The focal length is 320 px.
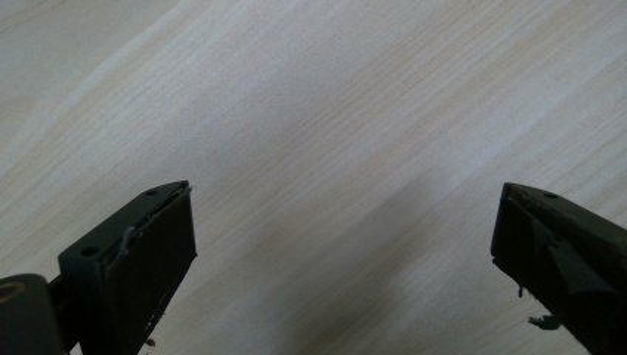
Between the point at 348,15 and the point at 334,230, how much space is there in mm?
83

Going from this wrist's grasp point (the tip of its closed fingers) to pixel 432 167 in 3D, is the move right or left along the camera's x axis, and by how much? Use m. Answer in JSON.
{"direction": "right", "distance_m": 0.036}

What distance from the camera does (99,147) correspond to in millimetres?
127

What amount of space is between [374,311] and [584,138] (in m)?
0.105

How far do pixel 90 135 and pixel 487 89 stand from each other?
157mm

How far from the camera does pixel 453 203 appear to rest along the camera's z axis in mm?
124

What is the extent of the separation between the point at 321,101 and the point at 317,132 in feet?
0.040

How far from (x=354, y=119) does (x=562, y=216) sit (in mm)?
75

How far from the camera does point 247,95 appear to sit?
0.125 meters

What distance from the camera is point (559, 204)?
0.071 meters

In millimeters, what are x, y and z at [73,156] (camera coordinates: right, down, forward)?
(-96, -9, 127)

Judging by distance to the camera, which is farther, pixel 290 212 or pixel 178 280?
pixel 290 212

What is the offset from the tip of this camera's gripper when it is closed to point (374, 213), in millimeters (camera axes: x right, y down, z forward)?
(14, 6, 11)

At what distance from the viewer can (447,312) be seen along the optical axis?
0.124 metres

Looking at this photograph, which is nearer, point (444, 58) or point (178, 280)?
point (178, 280)

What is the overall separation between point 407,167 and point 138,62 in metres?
0.114

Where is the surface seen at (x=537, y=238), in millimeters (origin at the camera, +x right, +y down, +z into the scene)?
(50, 14, 72)

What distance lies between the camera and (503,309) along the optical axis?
0.123 meters

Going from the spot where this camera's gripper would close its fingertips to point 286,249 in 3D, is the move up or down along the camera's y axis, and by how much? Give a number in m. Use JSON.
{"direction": "down", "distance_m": 0.020}

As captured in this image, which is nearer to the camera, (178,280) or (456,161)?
(178,280)

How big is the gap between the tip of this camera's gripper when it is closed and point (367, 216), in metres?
0.017

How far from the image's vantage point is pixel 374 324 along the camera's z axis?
0.124 m

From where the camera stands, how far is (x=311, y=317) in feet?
0.409

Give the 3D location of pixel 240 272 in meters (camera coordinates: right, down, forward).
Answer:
(-0.029, 0.037, 0.126)

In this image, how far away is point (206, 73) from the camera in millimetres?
126
